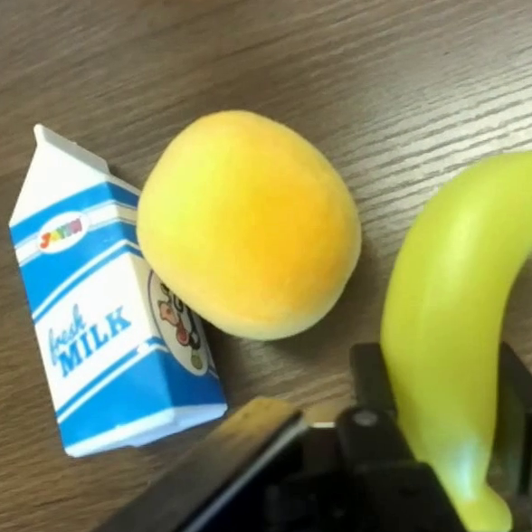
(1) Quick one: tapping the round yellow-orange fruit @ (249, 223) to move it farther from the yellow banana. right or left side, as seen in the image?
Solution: right
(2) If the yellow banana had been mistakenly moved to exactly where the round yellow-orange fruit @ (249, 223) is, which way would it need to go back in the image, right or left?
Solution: right
